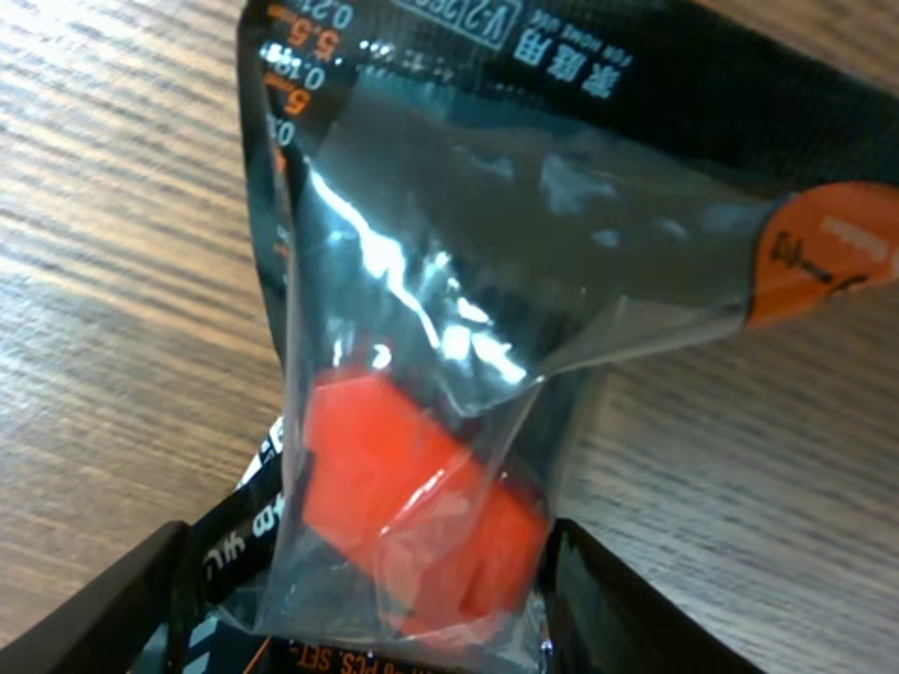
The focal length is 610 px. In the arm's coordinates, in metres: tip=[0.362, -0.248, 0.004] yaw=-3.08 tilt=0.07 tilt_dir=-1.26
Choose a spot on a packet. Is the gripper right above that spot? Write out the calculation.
Packet: at (416, 356)
Spot straight below the gripper: (366, 553)
Offset right in the picture ~ 0.006 m
Offset up in the picture ~ 0.037 m
Picture right, in the arm's axes = (cos(yaw), sin(yaw)) = (cos(-3.08), sin(-3.08)) = (-0.998, -0.062)
Picture up, in the arm's axes = (-sin(yaw), cos(yaw)) = (0.062, -0.998)
Move = offset right * picture right + offset up * picture up = 0.006 * (-0.998, -0.062) + 0.037 * (0.062, -0.998) = (-0.004, -0.037) m
Target = tip + move = (0.362, -0.248) + (-0.004, -0.037) = (0.358, -0.285) m
Length of the move = sqrt((-0.004)**2 + (-0.037)**2) = 0.037 m
Lined up (within 0.02 m)? 0.037 >= 0.02, so no
